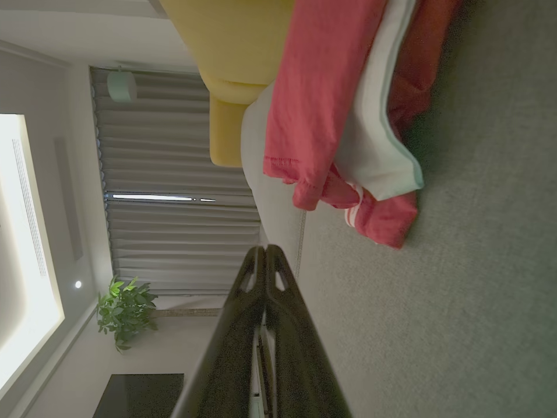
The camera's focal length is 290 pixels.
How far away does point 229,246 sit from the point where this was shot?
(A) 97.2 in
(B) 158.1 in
(B) 158.1 in
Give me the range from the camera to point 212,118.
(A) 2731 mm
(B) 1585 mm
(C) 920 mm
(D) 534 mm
(A) 2731 mm
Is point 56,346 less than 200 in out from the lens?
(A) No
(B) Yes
(B) Yes
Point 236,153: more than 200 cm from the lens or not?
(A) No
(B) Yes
(B) Yes
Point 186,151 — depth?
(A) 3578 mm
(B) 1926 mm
(A) 3578 mm
